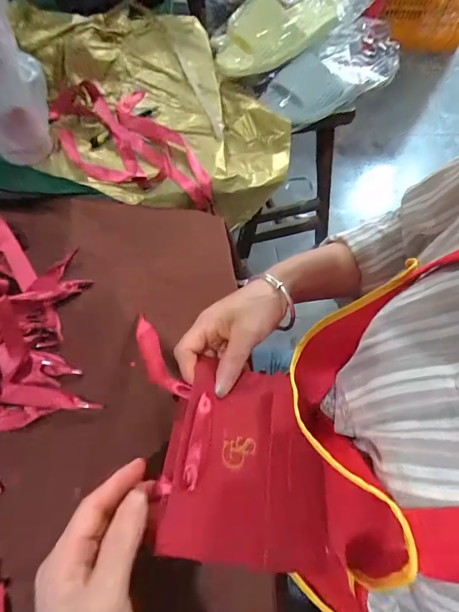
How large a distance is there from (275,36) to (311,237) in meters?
0.536

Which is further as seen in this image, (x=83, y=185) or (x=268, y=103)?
(x=268, y=103)

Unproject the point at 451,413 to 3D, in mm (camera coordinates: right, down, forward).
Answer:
(108, 52, 165)

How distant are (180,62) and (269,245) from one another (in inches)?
20.22

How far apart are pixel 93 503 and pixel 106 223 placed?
1.123ft

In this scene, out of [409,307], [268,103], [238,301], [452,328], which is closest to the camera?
[452,328]

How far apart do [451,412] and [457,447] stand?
1.7cm

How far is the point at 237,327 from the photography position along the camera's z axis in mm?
281

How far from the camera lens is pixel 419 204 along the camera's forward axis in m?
0.307

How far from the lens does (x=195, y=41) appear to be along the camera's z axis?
655 millimetres

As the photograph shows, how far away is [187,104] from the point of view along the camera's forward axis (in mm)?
560

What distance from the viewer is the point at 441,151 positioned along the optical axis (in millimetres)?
1551

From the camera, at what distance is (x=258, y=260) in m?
1.030

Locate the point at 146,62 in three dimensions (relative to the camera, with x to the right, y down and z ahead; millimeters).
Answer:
(-146, -429, 599)

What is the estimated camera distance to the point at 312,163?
1212 millimetres

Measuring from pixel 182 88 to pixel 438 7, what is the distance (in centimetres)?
191.8

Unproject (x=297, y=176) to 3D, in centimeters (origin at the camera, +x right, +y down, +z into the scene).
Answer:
(24.4, -46.8, 122.5)

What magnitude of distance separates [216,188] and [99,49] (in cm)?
30.4

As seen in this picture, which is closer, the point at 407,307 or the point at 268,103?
the point at 407,307

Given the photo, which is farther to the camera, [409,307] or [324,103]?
[324,103]

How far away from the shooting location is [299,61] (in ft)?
2.118

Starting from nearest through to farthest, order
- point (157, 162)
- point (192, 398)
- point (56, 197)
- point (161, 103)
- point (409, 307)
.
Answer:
1. point (409, 307)
2. point (192, 398)
3. point (56, 197)
4. point (157, 162)
5. point (161, 103)

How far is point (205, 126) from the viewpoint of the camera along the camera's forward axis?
54.4 cm
